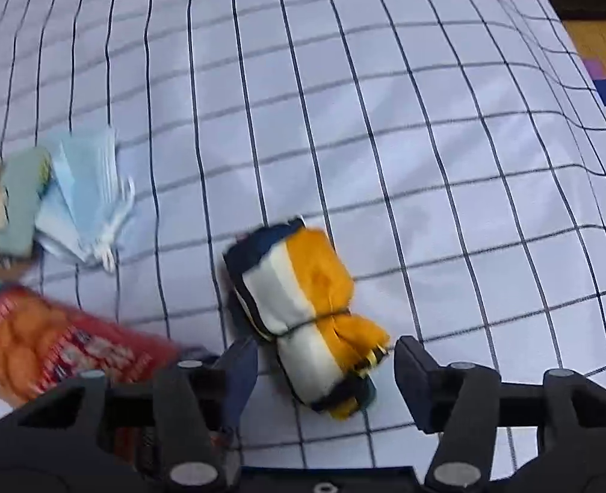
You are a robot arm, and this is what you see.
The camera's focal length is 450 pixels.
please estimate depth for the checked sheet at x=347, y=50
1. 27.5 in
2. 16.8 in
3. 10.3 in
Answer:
3
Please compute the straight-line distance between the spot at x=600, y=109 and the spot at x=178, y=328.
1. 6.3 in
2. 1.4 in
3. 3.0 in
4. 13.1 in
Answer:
4
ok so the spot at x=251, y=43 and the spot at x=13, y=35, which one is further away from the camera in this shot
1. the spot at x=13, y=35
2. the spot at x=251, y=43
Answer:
1
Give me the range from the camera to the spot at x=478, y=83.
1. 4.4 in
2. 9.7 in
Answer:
2
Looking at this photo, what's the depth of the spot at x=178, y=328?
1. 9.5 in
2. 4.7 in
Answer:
1
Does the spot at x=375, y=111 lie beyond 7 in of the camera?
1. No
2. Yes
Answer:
2
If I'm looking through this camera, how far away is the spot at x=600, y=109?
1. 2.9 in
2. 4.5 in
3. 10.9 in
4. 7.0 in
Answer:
3
